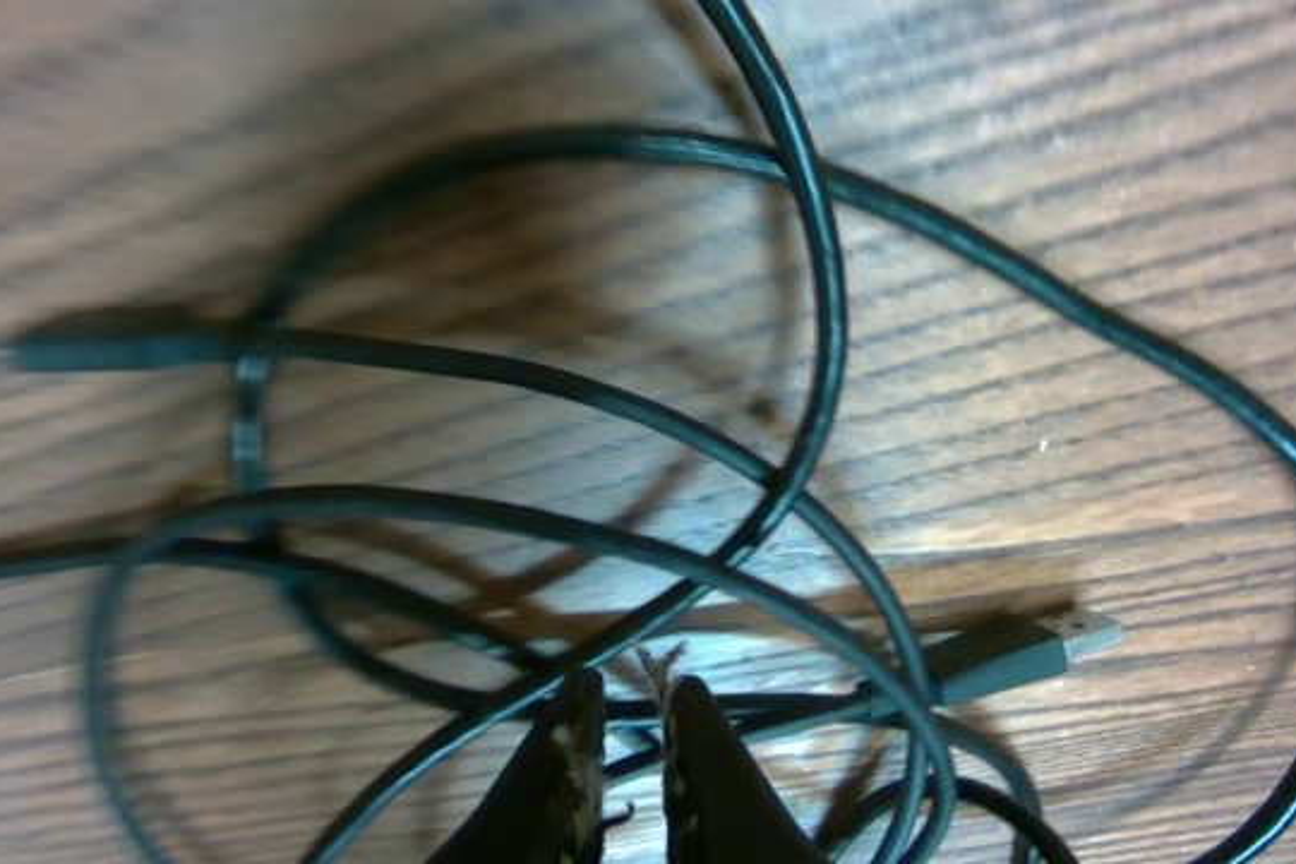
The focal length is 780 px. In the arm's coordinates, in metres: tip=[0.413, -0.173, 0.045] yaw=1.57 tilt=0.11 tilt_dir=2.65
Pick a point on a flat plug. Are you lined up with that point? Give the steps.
Flat plug: at (1050, 646)
Going straight down, the gripper lands at: (625, 535)
Offset right in the picture ≈ 0.083 m
Offset up in the picture ≈ -0.026 m
Picture right, in the arm's axes = (cos(yaw), sin(yaw)) = (cos(1.57), sin(1.57)) = (0.001, 1.000)
Picture up, in the arm's axes = (-sin(yaw), cos(yaw)) = (-1.000, 0.001)
Move = offset right × picture right + offset up × picture up = 0.083 × (0.001, 1.000) + (-0.026) × (-1.000, 0.001) = (0.026, 0.083) m
Goal = tip + move = (0.413, -0.173) + (0.026, 0.083) = (0.439, -0.090) m
Distance to move = √(0.026² + 0.083²) = 0.087 m
Lined up (within 0.02 m)? 0.087 ≥ 0.02, so no
